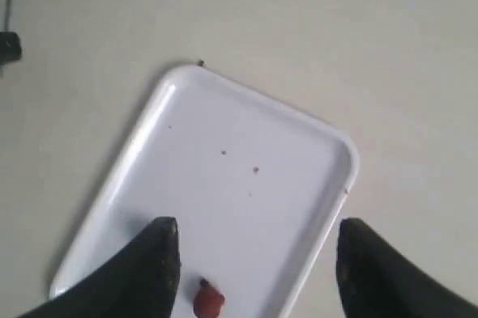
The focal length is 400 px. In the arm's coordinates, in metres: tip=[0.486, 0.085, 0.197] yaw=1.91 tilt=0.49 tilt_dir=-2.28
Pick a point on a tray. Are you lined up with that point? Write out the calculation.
Tray: at (254, 175)
Going straight down, the gripper lands at: (319, 192)
Error right in the picture ≈ -0.054 m
Error up in the picture ≈ 0.012 m
Picture right, in the arm's axes = (cos(yaw), sin(yaw)) = (cos(1.91), sin(1.91)) = (-0.333, 0.943)
Picture up, in the arm's axes = (-sin(yaw), cos(yaw)) = (-0.943, -0.333)
Move = error right * picture right + error up * picture up = -0.054 * (-0.333, 0.943) + 0.012 * (-0.943, -0.333) = (0.007, -0.055) m
Target = tip + move = (0.486, 0.085) + (0.007, -0.055) = (0.493, 0.030) m
Length of the move = sqrt(0.007^2 + (-0.055)^2) = 0.055 m
Lined up (within 0.02 m)? 0.055 >= 0.02, so no
